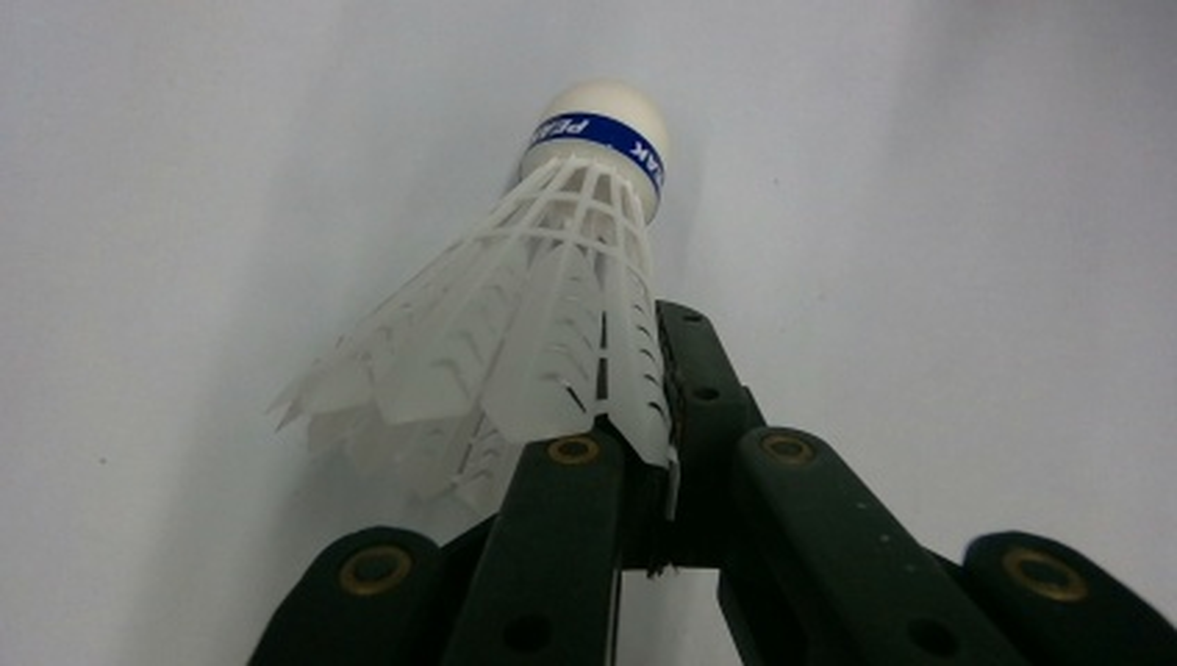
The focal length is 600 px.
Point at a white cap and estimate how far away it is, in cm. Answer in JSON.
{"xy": [603, 123], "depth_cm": 8.8}
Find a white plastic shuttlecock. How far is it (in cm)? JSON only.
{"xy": [509, 351], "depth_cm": 8.1}
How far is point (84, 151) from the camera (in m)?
0.13
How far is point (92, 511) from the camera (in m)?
0.12
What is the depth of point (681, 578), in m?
0.11
